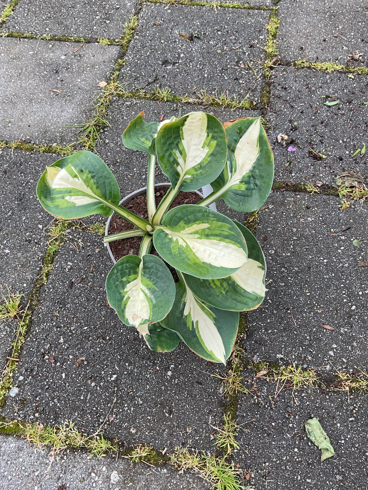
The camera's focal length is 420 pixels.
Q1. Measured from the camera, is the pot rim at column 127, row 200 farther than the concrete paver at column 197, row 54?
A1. No.

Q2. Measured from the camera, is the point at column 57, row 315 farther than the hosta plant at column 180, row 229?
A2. Yes.

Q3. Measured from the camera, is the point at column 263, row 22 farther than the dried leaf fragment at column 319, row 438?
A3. Yes.

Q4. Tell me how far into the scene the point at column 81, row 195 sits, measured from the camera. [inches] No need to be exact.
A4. Approximately 21 inches.

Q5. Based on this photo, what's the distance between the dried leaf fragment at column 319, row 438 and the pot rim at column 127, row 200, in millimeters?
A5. Approximately 456 millimeters.

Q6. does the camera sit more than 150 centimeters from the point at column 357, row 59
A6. No.

